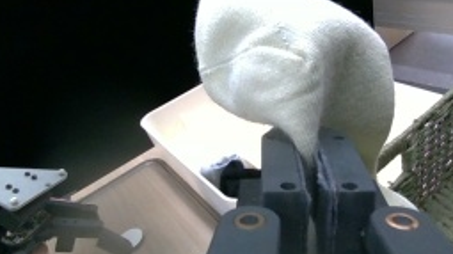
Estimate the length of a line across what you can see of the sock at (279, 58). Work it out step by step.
True size ≈ 6.9 cm
Opposite edges: (198, 13), (392, 121)
Apparent size = √((392 - 198)² + (121 - 13)²) = 222 px
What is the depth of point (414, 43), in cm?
209.6
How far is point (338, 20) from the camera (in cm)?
9.7
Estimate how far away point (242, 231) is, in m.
0.067
